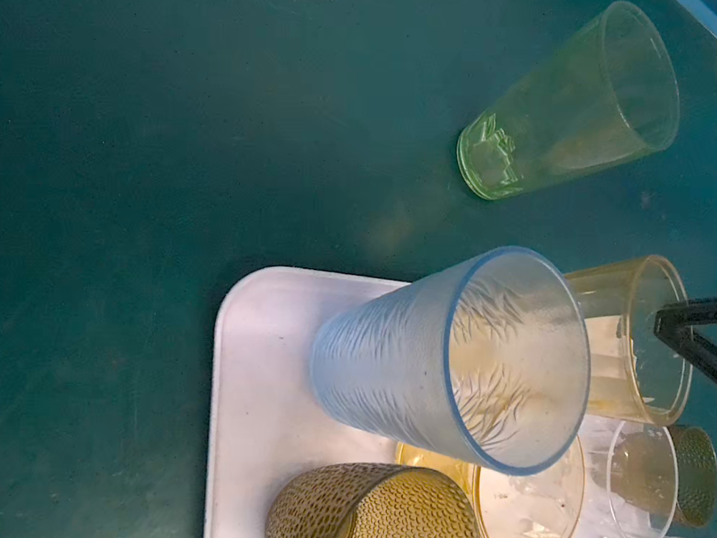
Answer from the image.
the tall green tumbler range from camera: 27 cm.
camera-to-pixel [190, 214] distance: 27 cm.
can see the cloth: No.
